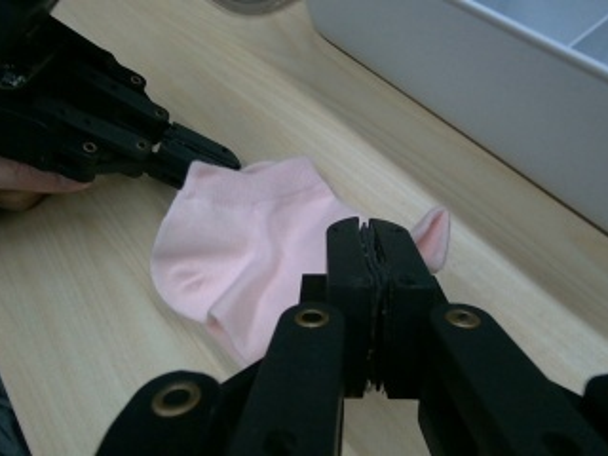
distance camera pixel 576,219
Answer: About 190 mm.
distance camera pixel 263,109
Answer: About 261 mm.
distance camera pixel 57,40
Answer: About 193 mm.
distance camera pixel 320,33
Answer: About 286 mm.
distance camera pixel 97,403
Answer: About 187 mm.
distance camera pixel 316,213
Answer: About 202 mm.
